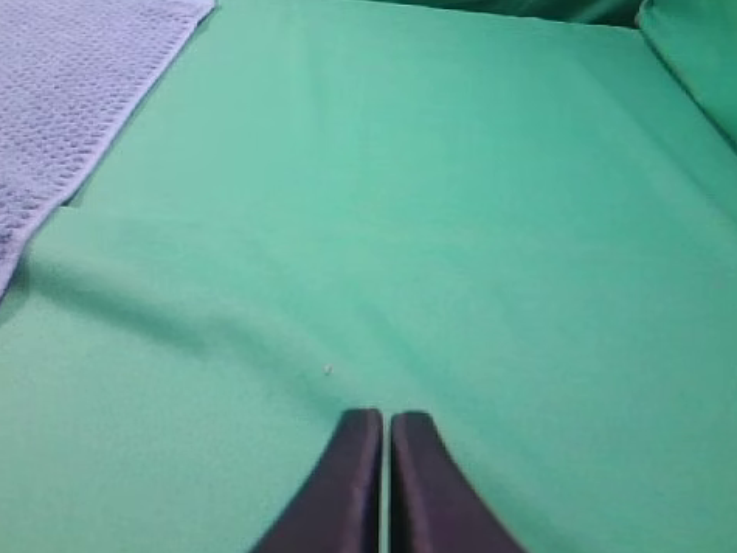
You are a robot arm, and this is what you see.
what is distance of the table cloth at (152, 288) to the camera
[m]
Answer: 0.34 m
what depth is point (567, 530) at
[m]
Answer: 0.27 m
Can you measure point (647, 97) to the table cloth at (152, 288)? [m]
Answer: 0.39 m
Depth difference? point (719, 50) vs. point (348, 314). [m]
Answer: 0.19 m
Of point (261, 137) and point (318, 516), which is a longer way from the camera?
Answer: Point (261, 137)
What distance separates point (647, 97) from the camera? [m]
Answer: 0.55 m
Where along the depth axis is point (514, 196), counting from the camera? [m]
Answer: 0.43 m
